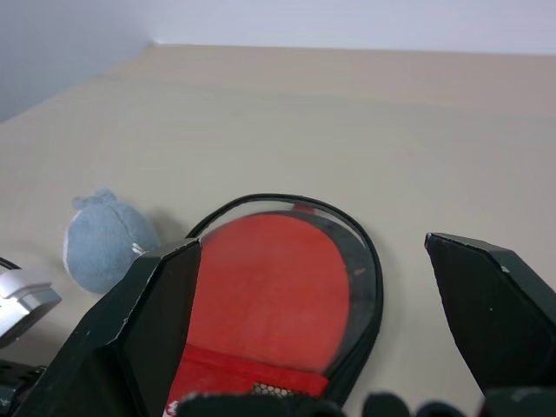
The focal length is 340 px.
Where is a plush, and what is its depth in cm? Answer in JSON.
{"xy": [109, 234], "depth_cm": 26.3}
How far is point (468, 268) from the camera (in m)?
0.081
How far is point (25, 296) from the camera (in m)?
0.191
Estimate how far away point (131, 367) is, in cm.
6.0
